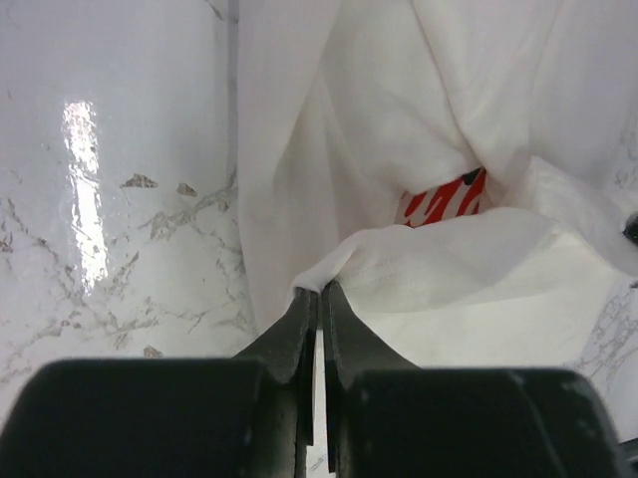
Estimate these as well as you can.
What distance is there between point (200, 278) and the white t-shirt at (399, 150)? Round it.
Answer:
12 cm
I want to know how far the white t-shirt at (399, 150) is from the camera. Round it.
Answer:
20 cm
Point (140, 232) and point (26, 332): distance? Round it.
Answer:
7 cm
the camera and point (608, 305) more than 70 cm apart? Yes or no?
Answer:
no
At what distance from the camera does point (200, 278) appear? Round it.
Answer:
20 cm
